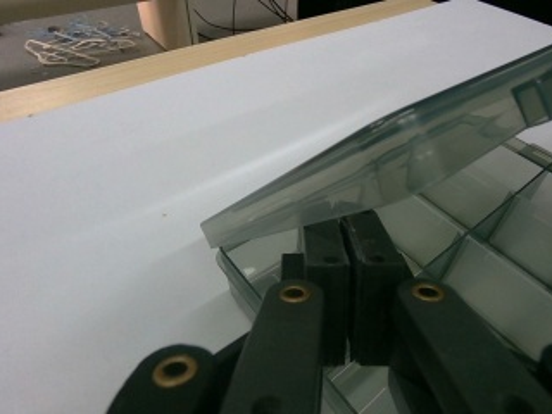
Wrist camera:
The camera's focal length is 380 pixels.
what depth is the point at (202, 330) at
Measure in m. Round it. 0.18
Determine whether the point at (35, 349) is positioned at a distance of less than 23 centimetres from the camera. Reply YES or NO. YES
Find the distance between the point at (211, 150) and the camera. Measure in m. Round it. 0.28
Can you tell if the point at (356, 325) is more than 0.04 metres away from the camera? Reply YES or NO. YES
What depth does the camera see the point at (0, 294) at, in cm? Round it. 20
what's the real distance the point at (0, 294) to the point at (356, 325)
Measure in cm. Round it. 20
